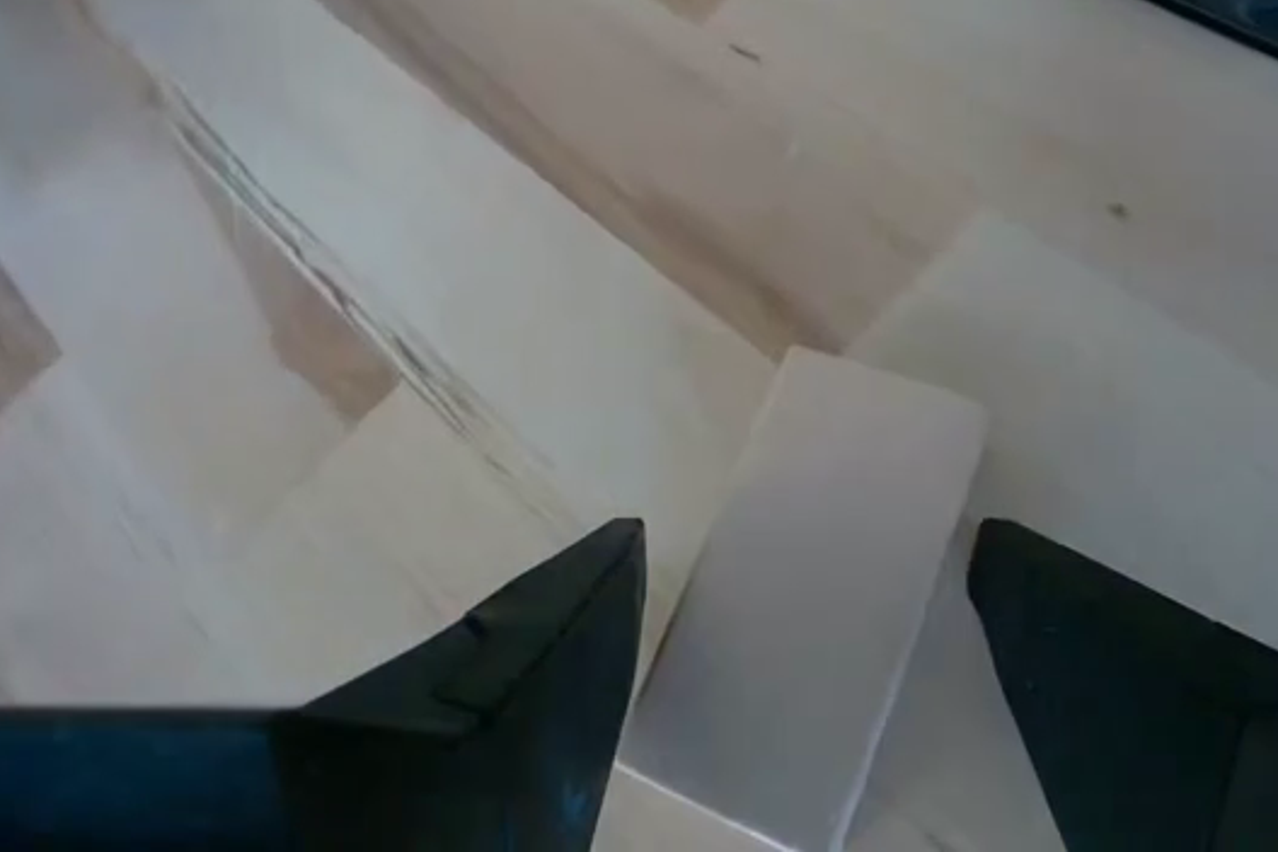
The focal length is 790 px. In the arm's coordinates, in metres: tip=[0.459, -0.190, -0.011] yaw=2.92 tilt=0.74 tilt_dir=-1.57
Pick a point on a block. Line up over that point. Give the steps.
Block: pixel (809, 584)
Going straight down, the gripper lands at: (828, 560)
Gap right in the picture ≈ -0.002 m
Gap up in the picture ≈ -0.005 m
Picture right, in the arm's axes = (cos(yaw), sin(yaw)) = (cos(2.92), sin(2.92)) = (-0.976, 0.220)
Picture up, in the arm's axes = (-sin(yaw), cos(yaw)) = (-0.220, -0.976)
Move = gap right * picture right + gap up * picture up = -0.002 * (-0.976, 0.220) + (-0.005) * (-0.220, -0.976) = (0.003, 0.004) m
New position = tip + move = (0.459, -0.190) + (0.003, 0.004) = (0.462, -0.186) m
Distance to move = sqrt(0.003^2 + 0.004^2) = 0.005 m
Lined up before moving (within 0.02 m)? 0.005 < 0.02, so yes
